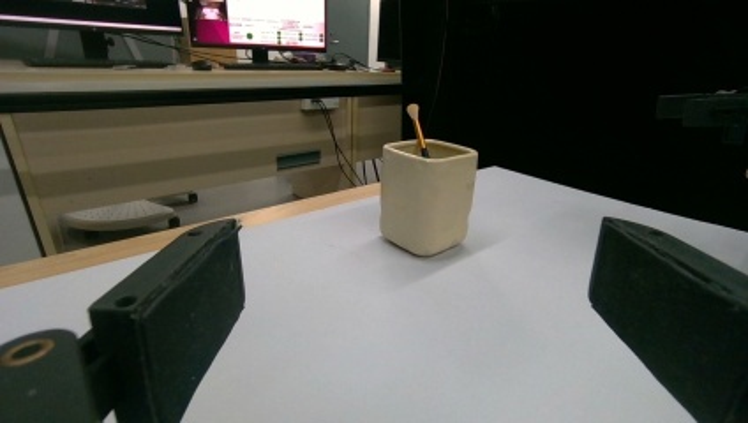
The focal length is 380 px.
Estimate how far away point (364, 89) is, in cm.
143.3
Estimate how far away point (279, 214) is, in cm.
55.0
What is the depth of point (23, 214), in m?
1.117
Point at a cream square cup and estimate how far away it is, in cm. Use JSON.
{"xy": [427, 184], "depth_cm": 37.0}
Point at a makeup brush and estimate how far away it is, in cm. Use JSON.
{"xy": [411, 110], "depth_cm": 45.1}
